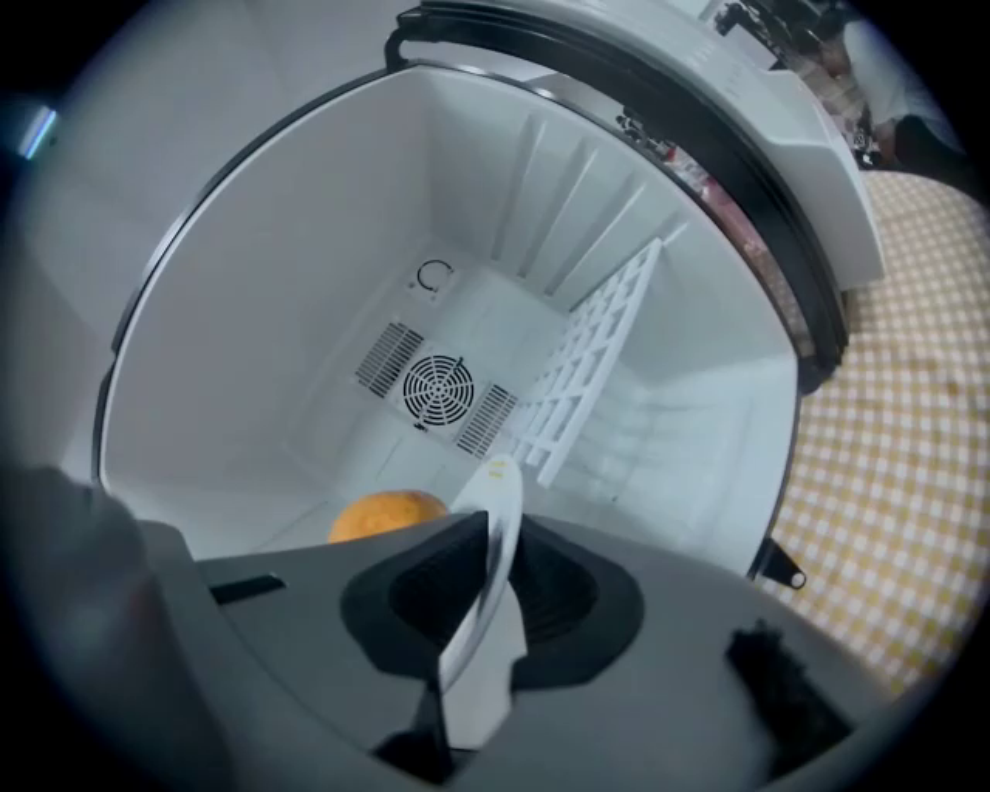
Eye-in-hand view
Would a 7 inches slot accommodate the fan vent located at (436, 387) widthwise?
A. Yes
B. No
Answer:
A
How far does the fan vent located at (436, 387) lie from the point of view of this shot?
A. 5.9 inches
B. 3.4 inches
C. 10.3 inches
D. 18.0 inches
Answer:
C
